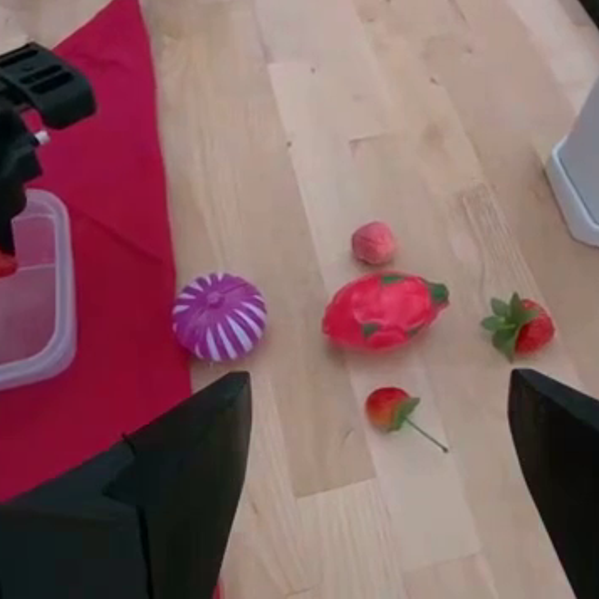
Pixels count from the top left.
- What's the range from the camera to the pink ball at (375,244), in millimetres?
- The distance from the camera to the pink ball at (375,244) is 359 mm.
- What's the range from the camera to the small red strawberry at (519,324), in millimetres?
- The distance from the camera to the small red strawberry at (519,324) is 326 mm.
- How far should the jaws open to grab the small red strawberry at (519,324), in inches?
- Edge to edge, the small red strawberry at (519,324) spans 1.4 in.
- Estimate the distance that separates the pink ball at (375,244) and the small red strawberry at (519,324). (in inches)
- The pink ball at (375,244) and the small red strawberry at (519,324) are 4.1 in apart.
